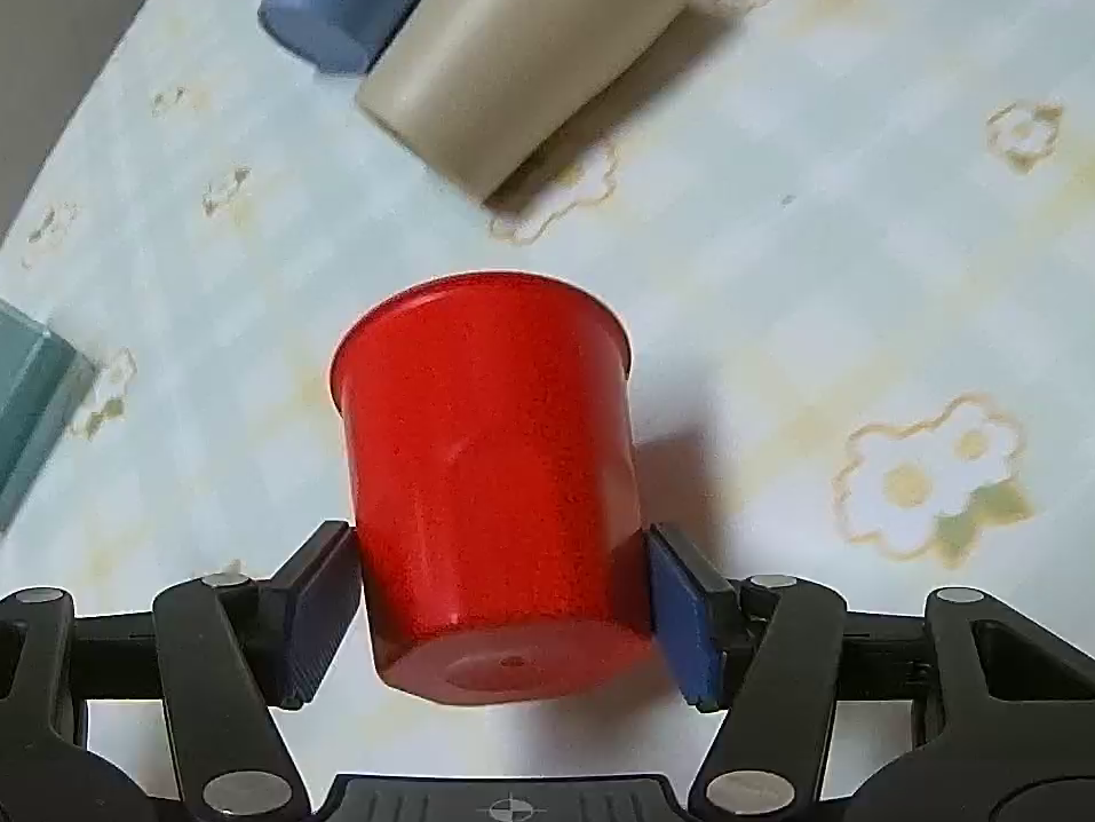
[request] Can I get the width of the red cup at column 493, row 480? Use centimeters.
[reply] 4.6 centimeters
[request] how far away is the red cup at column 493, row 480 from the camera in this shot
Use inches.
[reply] 4.9 inches
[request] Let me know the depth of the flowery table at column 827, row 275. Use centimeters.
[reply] 20.7 centimeters
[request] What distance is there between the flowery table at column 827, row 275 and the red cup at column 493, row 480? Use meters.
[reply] 0.122 meters
